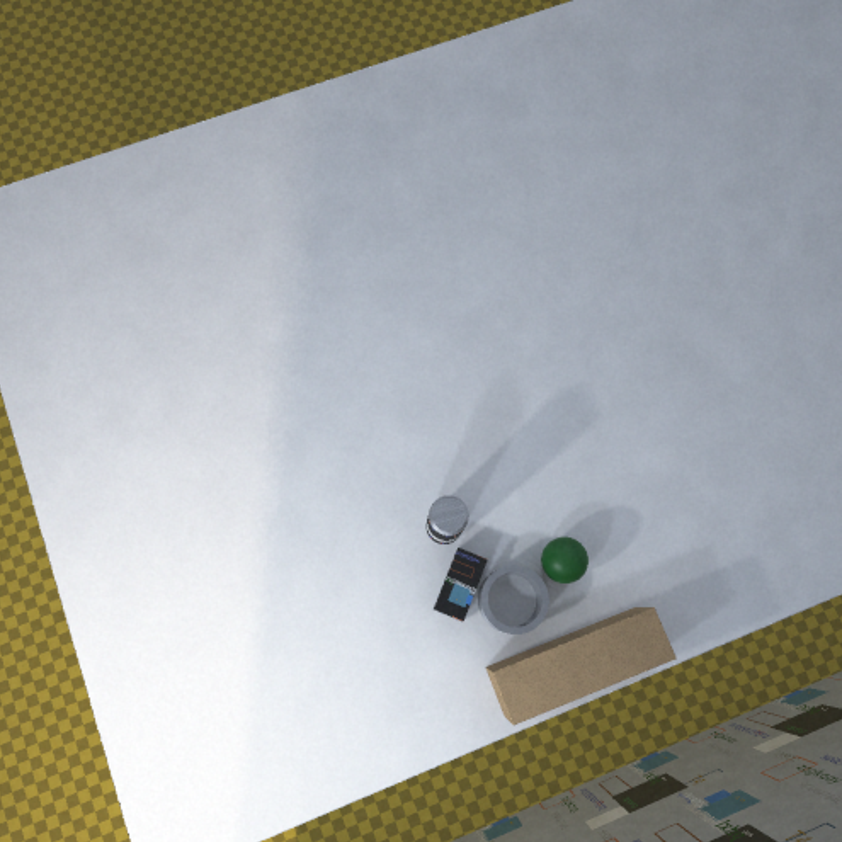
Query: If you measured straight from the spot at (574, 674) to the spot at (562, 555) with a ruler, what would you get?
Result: Roughly 16 centimetres
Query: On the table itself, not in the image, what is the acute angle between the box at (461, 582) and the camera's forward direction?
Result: Roughly 18°
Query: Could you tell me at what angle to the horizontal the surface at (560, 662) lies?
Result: Roughly 0°
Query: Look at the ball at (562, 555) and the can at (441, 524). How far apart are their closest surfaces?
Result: Roughly 12 centimetres
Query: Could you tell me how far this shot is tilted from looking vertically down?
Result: Roughly 15°
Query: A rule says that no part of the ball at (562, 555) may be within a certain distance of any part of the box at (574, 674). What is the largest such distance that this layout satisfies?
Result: Roughly 7 centimetres
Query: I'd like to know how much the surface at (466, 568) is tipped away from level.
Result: Roughly 0°
